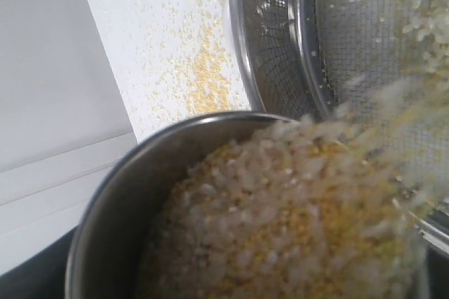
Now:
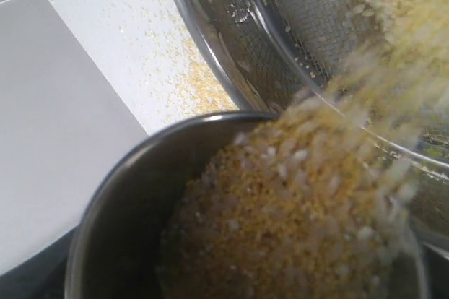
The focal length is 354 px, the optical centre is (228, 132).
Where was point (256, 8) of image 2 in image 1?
[298, 23]
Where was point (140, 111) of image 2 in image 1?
[125, 79]
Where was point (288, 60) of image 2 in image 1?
[311, 82]
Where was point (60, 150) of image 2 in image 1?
[20, 90]
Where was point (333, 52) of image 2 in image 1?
[357, 89]
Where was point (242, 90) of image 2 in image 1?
[262, 96]
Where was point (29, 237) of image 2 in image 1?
out of view
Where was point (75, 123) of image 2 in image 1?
[44, 67]
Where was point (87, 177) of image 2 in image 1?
[40, 126]
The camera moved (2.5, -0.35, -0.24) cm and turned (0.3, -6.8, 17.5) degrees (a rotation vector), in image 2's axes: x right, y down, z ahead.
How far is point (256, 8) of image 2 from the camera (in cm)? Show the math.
Same point in image 1: (298, 23)
Lens distortion: small
Without the rotation = (298, 23) rotated by (-0.3, 6.8, -17.5) degrees = (305, -1)
Parallax in x = 305 - 256 = 49 px
Pixels from centre = 305 - 228 = 77 px
Depth = (focal length * move right - pixels from centre * move ahead) / parallax = (354 * 2.5 - 77 * (-0.24)) / 49 = (885 - (-18.48)) / 49 = 903.48 / 49 = 18.4 cm
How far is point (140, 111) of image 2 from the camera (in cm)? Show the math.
Same point in image 1: (125, 79)
Lens distortion: small
Without the rotation = (125, 79) rotated by (-0.3, 6.8, -17.5) degrees = (158, 109)
Parallax in x = 158 - 140 = 18 px
Pixels from centre = 158 - 228 = -70 px
Depth = (focal length * move right - pixels from centre * move ahead) / parallax = (354 * 2.5 - (-70) * (-0.24)) / 18 = (885 - 16.8) / 18 = 868.2 / 18 = 48.2 cm
